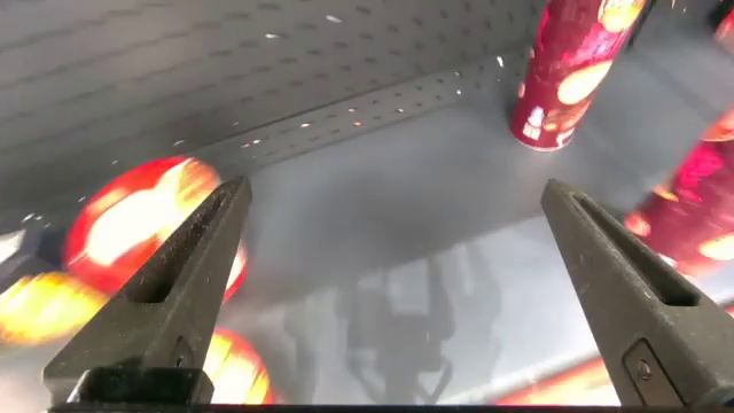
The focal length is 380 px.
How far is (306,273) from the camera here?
32.5 centimetres

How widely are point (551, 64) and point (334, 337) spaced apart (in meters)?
0.28

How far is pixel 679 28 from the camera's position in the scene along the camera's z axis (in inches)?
18.71

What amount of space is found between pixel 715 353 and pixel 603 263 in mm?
28

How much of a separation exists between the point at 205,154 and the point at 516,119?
1.014 feet

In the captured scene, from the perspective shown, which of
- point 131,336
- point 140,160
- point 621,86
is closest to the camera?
point 131,336

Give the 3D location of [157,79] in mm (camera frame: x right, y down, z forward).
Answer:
(-157, -98, 278)

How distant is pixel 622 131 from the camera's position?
0.40m

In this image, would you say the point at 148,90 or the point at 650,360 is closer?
the point at 650,360

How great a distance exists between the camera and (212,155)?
35.5 centimetres

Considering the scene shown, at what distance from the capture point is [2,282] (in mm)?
256

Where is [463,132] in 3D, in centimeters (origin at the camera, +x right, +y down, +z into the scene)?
(10.4, -8.4, 40.2)

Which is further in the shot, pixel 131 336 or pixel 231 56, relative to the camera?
pixel 231 56

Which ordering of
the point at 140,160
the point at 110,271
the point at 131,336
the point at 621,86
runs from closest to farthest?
the point at 131,336 → the point at 110,271 → the point at 140,160 → the point at 621,86

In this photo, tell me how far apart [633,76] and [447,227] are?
323mm

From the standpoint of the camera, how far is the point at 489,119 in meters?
0.41

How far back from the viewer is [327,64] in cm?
32.5

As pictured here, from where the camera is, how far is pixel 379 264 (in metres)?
0.32

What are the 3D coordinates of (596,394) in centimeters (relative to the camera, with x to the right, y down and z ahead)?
(15.8, 12.6, 25.6)

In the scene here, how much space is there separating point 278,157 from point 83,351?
1.103 feet

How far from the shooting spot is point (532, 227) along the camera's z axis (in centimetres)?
33.5

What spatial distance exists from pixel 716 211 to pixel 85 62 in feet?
1.31

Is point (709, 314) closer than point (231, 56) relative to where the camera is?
Yes
